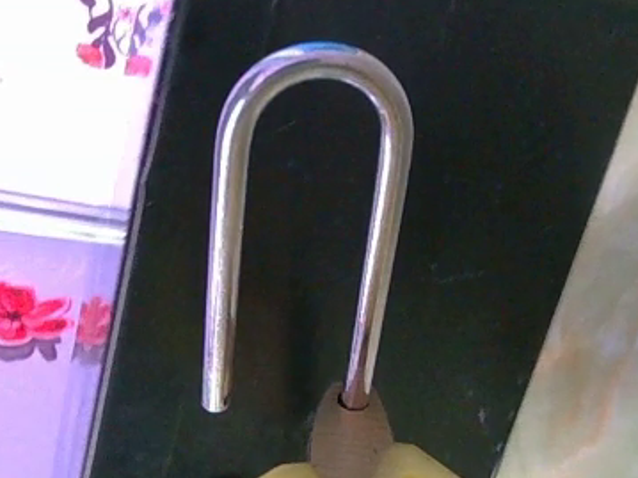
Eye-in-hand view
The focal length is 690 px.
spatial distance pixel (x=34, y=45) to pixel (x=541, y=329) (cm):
53.9
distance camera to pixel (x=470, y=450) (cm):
15.4
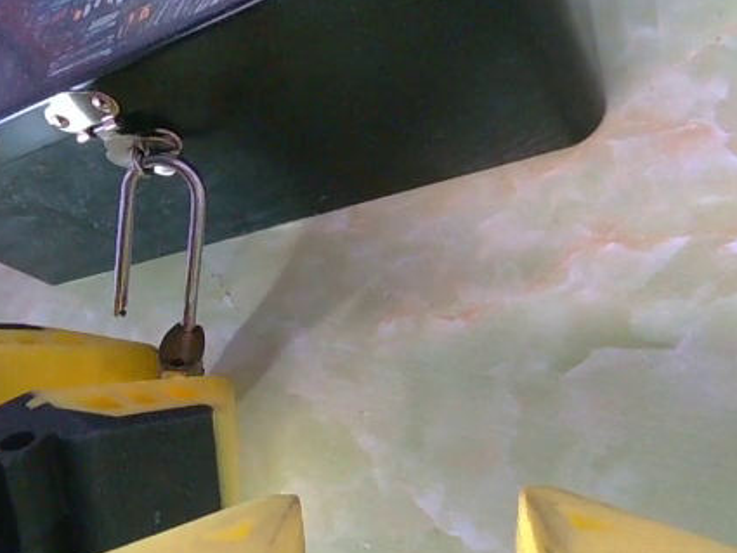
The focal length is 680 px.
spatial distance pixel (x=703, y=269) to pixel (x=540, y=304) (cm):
4.1
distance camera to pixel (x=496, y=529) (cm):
16.1
